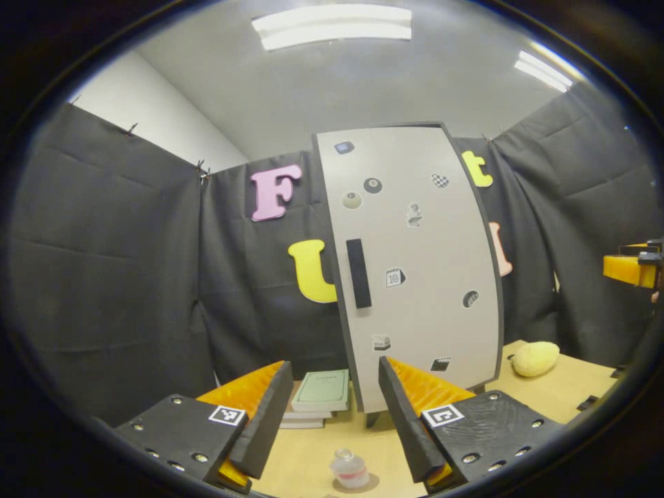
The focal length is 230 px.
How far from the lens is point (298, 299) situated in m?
0.970

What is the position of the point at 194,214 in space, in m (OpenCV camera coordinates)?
(-0.830, -0.235, 1.130)

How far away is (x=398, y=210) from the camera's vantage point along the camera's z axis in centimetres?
48.7

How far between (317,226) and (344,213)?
1.837 ft

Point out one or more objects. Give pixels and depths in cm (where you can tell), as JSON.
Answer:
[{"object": "tall grey cabinet", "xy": [427, 277], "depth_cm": 44.8}, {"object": "dark handle", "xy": [359, 273], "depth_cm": 47.8}, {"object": "wooden table", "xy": [558, 394]}, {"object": "small clear bottle", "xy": [349, 469]}]

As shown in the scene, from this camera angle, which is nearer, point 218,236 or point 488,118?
point 218,236

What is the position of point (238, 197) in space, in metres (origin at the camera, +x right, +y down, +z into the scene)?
(-0.538, -0.338, 1.167)

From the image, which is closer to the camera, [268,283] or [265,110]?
[268,283]

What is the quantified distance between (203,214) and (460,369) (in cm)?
143.0

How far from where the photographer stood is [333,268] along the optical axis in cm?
49.6

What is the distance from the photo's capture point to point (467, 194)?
0.452 m

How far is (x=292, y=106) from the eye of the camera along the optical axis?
1.953m

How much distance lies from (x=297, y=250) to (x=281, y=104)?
2.049 meters

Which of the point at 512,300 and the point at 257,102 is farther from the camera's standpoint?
the point at 257,102

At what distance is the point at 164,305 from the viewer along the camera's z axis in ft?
2.494

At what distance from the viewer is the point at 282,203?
113.7 centimetres

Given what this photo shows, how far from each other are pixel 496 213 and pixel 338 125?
2.195 m

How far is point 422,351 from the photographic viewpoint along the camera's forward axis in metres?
0.420
